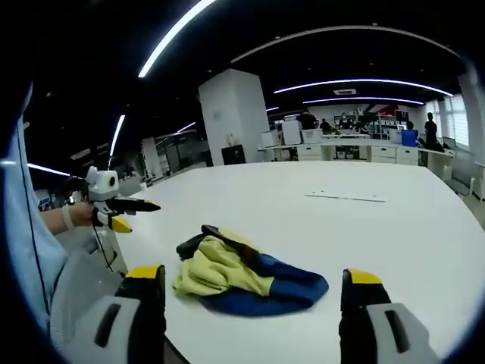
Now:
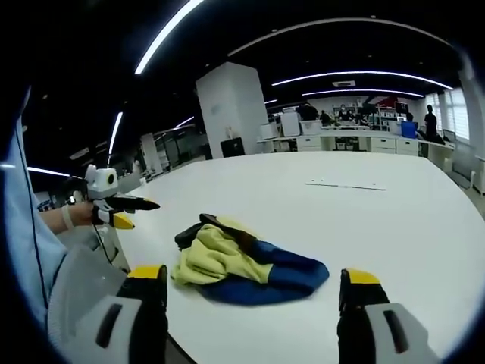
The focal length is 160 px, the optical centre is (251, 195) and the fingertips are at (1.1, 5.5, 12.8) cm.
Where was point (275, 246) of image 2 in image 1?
[277, 259]
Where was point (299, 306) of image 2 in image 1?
[299, 318]
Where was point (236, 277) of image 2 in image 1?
[237, 290]
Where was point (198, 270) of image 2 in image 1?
[201, 282]
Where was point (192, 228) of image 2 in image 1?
[194, 239]
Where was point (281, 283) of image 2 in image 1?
[282, 296]
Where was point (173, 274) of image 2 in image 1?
[174, 285]
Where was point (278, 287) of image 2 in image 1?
[279, 300]
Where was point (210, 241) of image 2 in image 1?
[212, 253]
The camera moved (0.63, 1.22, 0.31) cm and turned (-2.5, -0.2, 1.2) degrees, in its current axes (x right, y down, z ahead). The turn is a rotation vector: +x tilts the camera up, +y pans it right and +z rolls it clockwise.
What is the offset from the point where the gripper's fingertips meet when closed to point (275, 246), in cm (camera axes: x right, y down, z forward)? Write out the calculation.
Same point in image 1: (277, 259)
Lens distortion: small
Without the rotation = (277, 259) rotated by (2.5, 0.2, -1.2) degrees = (278, 251)
Disparity in y = 251 - 246 = 5 px, too small to triangulate
Estimated depth ≈ 25.2 cm
Right of the camera ≈ 4.0 cm
Down from the camera ≈ 8.5 cm
From the fingertips = (right, down, depth) - fingertips = (4.0, 8.5, 25.2) - (1.1, 5.5, 12.8) = (2.9, 3.0, 12.4) cm
Would the fingertips close on that exact spot? no
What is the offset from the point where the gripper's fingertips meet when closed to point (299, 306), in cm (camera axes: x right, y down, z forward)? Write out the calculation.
Same point in image 1: (299, 318)
Lens distortion: too large to triangulate
Estimated depth ≈ 17.0 cm
Right of the camera ≈ 6.5 cm
Down from the camera ≈ 15.0 cm
From the fingertips = (right, down, depth) - fingertips = (6.5, 15.0, 17.0) - (1.1, 5.5, 12.8) = (5.4, 9.5, 4.2) cm
Would the fingertips close on that exact spot? no
